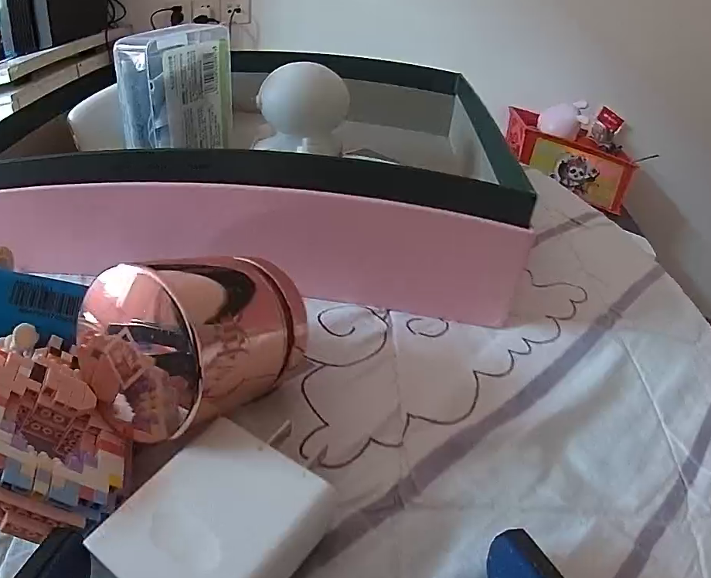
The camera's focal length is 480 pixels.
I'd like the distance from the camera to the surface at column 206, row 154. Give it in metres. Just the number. 0.156
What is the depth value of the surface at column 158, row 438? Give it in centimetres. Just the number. 10.2
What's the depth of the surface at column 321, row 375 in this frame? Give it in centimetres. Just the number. 15.3
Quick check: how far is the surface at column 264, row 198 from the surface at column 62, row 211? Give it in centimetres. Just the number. 8.7
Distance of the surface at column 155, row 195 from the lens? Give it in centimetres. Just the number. 16.3
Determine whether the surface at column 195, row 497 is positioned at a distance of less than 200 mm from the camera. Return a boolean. True
